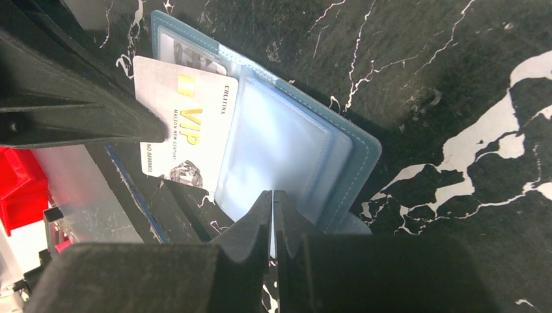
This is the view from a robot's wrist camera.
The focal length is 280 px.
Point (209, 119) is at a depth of 16.2 centimeters.
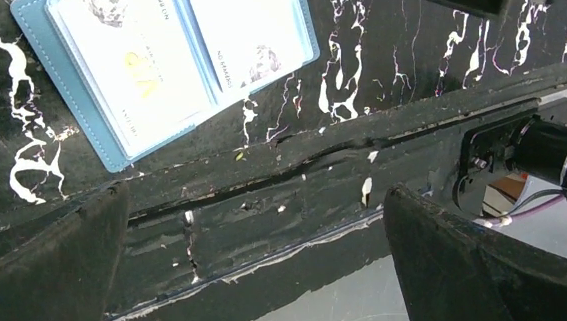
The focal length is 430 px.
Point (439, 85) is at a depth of 39.4 centimeters.
